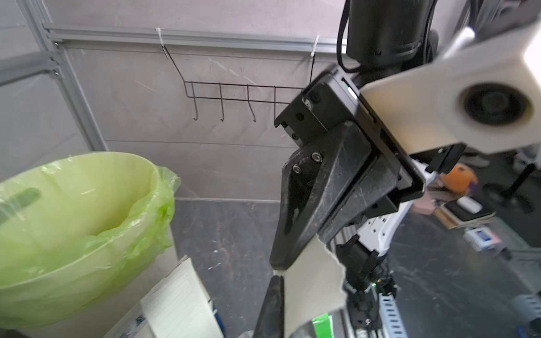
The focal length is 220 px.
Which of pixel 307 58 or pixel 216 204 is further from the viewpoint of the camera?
pixel 216 204

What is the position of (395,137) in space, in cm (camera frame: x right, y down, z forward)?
(8.0, -1.9, 13.8)

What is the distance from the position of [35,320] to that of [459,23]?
94.3cm

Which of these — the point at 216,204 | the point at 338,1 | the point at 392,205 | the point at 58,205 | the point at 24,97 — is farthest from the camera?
the point at 216,204

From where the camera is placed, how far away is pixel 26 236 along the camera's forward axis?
40.2 centimetres

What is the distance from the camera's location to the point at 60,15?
1.829 feet

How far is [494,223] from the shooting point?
0.695 metres

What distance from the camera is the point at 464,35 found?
3.48 inches

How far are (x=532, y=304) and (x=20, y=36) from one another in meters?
1.345

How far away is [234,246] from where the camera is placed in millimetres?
649

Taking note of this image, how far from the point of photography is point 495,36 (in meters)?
0.068

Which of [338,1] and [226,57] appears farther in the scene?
[226,57]

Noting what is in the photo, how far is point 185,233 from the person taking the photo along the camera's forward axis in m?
0.686

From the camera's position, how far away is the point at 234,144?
0.730m

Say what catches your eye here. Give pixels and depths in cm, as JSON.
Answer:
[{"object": "held receipt", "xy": [310, 284], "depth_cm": 8.0}]

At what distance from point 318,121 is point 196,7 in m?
0.552

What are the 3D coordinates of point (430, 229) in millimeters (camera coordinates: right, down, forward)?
(520, 182, 692)

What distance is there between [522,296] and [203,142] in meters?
0.956
